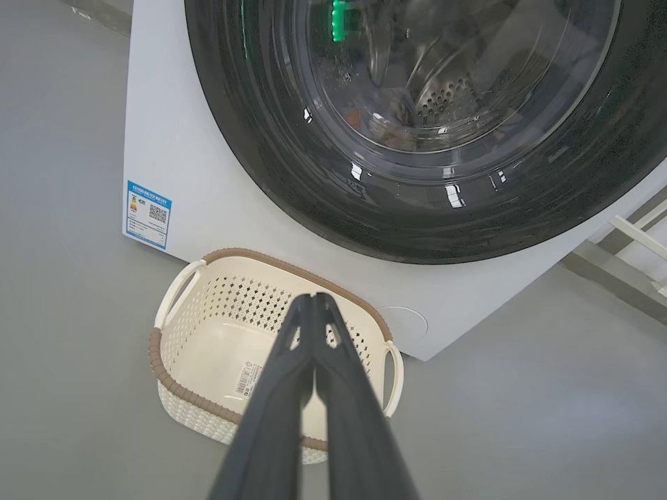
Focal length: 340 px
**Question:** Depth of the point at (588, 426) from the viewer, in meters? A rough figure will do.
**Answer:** 0.72m

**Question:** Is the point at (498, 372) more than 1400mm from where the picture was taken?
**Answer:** nope

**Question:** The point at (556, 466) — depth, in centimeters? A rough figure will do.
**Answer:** 61cm

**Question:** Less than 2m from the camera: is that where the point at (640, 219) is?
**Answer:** yep

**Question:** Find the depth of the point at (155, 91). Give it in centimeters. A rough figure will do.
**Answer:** 35cm

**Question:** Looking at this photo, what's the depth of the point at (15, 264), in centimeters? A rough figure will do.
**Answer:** 41cm

